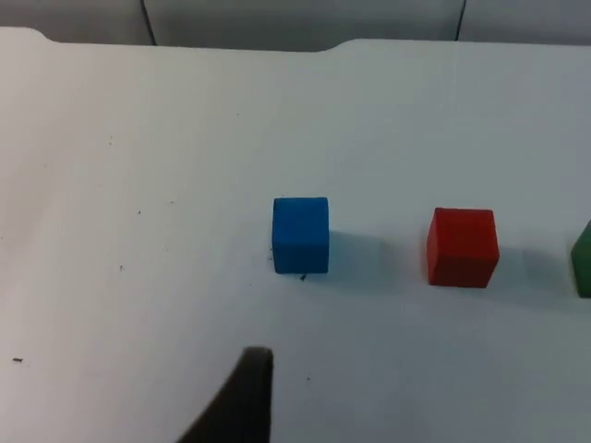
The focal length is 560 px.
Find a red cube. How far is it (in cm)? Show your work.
Position in the image: (462, 246)
Opposite edges: (463, 209), (463, 287)
Apparent span = 287 - 209 = 78 px
Real span: about 6.9 cm
Depth = focal length * real span / apparent span = 560 * 6.9 / 78 = 49.5 cm
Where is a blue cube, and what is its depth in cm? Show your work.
Position in the image: (300, 234)
Opposite edges: (300, 197), (300, 273)
Apparent span = 273 - 197 = 76 px
Real span: about 6.8 cm
Depth = focal length * real span / apparent span = 560 * 6.8 / 76 = 50.1 cm
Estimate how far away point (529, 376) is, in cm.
45.0
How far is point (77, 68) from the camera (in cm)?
68.9
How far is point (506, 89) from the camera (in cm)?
63.9
